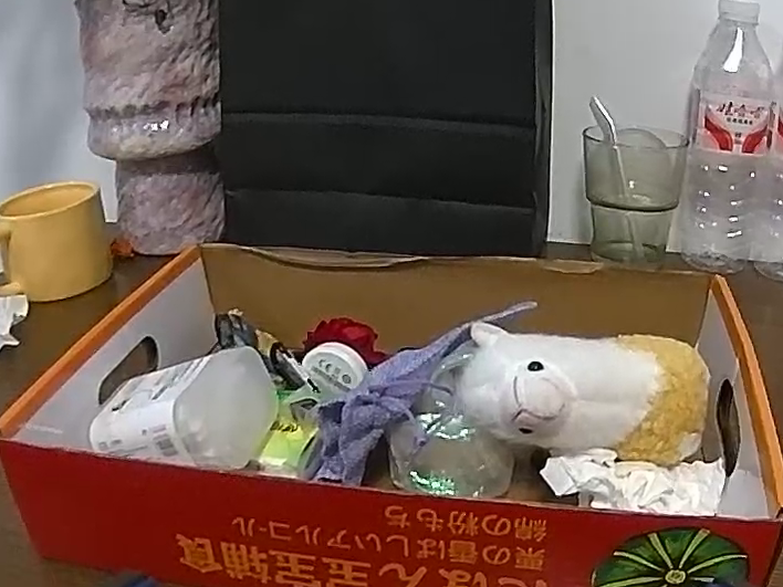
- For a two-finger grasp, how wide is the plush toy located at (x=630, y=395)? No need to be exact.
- ~2 inches
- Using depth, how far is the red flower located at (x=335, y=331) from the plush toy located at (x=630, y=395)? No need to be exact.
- ~7 inches
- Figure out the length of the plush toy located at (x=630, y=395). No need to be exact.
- ~4 inches
